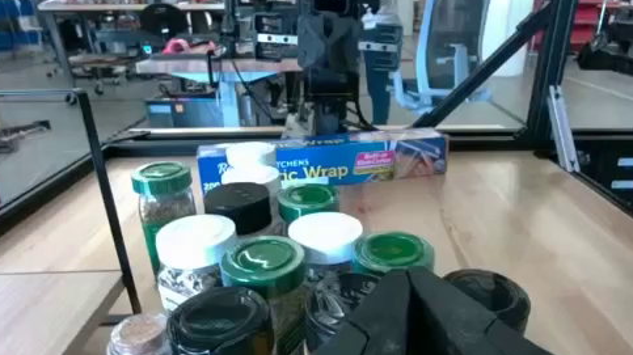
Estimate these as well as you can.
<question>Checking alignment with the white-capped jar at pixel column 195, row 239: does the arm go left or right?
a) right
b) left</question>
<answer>b</answer>
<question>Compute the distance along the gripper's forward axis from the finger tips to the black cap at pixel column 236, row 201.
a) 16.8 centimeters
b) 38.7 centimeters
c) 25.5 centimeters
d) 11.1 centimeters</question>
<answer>a</answer>
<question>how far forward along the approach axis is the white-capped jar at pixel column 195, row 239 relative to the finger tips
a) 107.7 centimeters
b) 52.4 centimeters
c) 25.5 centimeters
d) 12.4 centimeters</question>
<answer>d</answer>
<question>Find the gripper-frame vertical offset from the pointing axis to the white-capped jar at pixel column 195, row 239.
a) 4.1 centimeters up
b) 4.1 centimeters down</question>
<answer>b</answer>
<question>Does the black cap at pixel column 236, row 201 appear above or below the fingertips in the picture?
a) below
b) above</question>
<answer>b</answer>
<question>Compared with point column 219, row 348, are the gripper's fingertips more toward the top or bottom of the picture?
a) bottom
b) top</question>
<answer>b</answer>
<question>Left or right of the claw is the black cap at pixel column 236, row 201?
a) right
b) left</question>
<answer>b</answer>
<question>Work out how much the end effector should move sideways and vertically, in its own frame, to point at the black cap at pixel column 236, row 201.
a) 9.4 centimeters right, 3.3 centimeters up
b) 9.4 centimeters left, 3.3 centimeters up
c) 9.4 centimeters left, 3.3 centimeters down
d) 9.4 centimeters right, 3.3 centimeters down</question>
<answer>c</answer>
